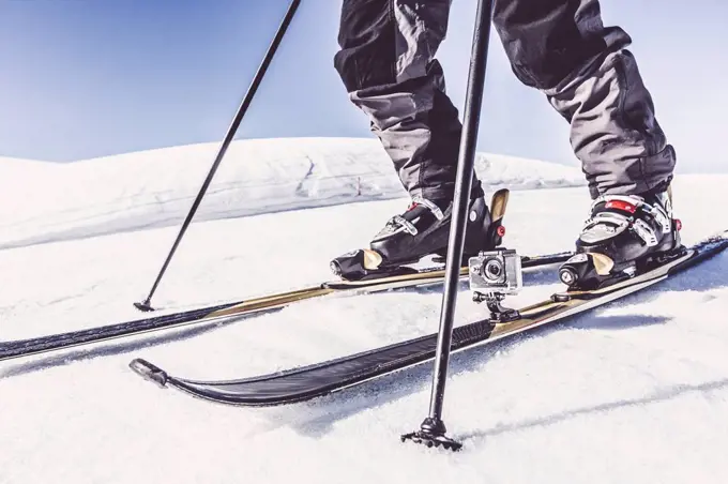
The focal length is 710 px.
Comparing the ski at column 416, row 347 and the ski boot at column 423, row 239, the more distant object is the ski boot.
The distance of pixel column 351, row 30 from the ski at column 416, row 347 is about 1.0 m.
Relative to the camera, pixel column 366, row 67 sits at a depth of 1.9 m.
Of the two, pixel column 612, row 168 and pixel column 351, row 30, the farther is pixel column 351, row 30.
